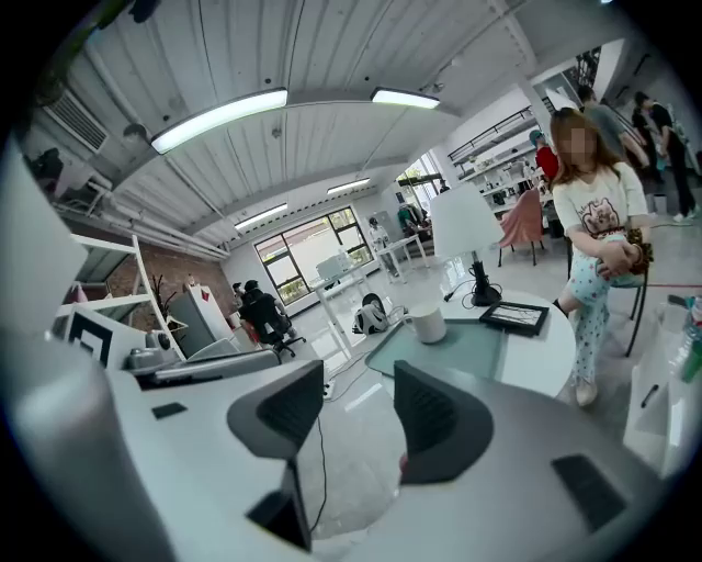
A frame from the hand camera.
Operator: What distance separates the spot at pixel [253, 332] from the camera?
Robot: 2.21 m
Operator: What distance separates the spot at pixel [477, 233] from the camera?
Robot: 0.35 m
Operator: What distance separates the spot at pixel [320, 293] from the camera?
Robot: 2.22 m
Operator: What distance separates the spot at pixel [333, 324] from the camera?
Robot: 2.72 m
